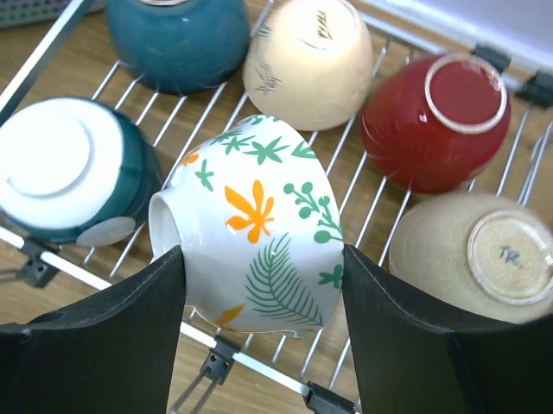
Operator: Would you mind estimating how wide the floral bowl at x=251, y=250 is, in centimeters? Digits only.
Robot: 6.9
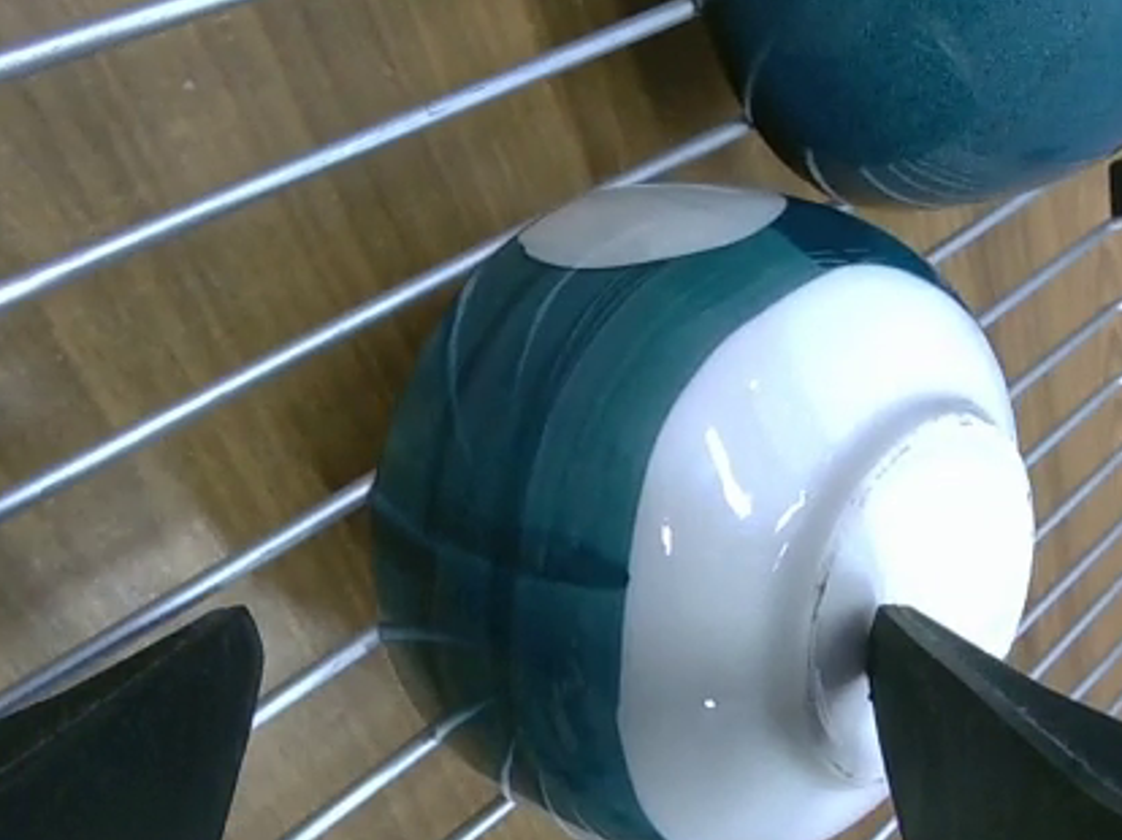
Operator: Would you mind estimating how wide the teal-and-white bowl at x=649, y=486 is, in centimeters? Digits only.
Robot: 9.9
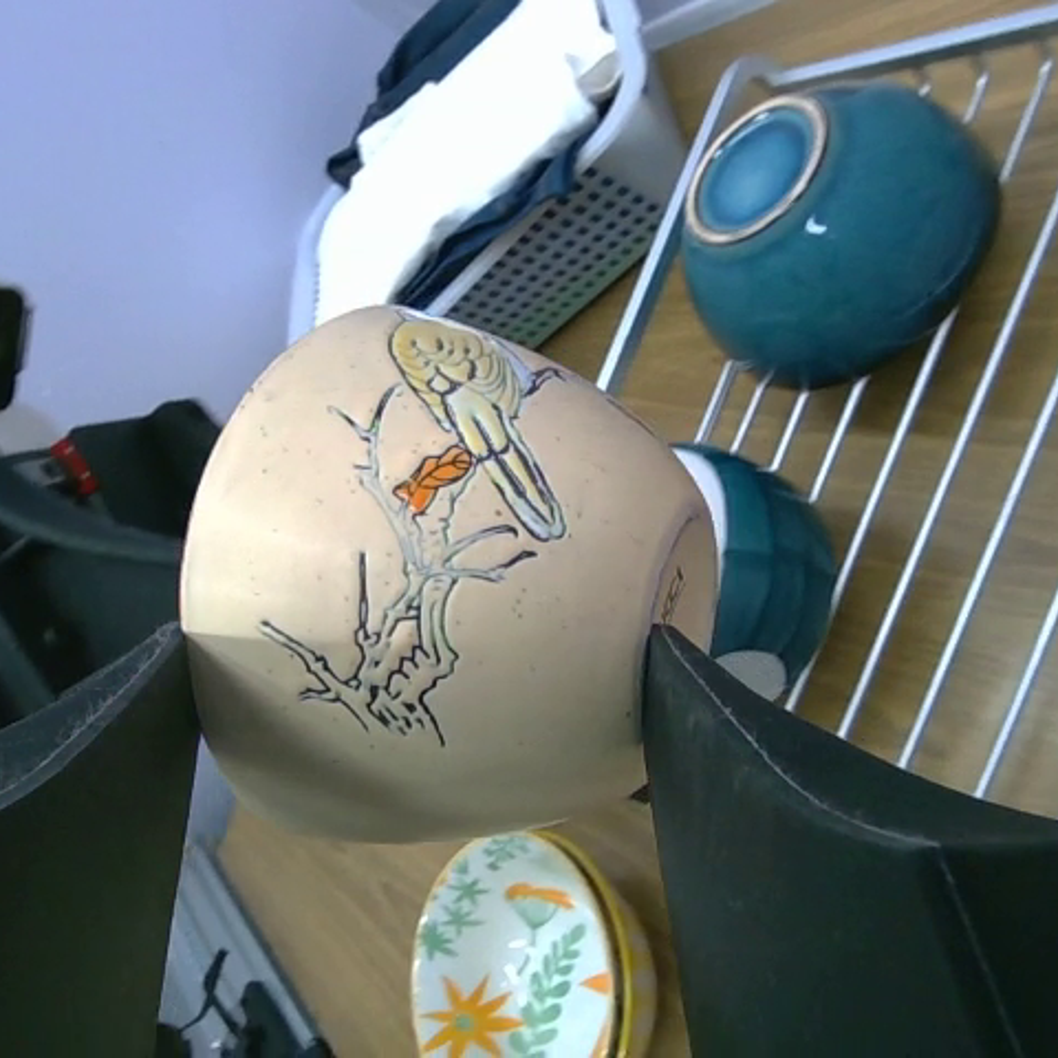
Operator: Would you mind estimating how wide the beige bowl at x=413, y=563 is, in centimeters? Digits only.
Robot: 7.5
